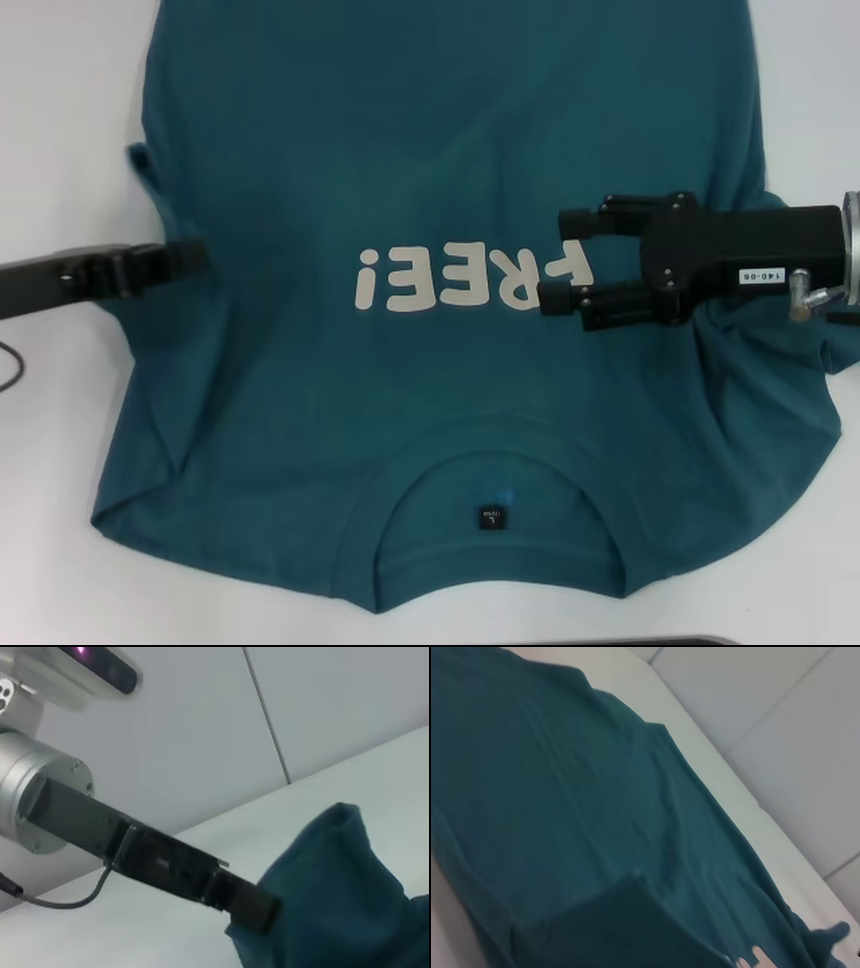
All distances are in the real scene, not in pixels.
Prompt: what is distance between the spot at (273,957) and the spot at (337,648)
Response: Approximately 49.1 cm.

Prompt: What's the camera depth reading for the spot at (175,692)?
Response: Its depth is about 82.0 cm.

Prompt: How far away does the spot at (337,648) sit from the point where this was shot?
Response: Maybe 84.8 cm.

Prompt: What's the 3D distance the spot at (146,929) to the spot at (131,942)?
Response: Straight line: 1.7 cm.

